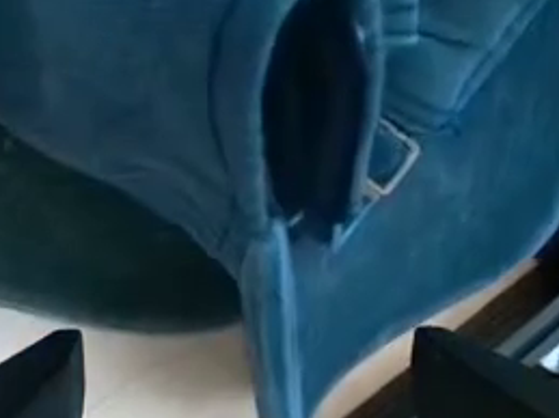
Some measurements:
From the camera, how far is the surface at (x=175, y=16)?
7.2cm or so.
Less than 20cm between the lens and the surface at (x=180, y=14)?
yes
Which is nearest the camera out of the surface at (x=475, y=238) and the surface at (x=65, y=369)?
I'd say the surface at (x=65, y=369).
The surface at (x=387, y=134) vs the surface at (x=529, y=403): is the first one farther from the camera?
yes
The surface at (x=223, y=37) is how far from the camera?
Roughly 7.1cm.
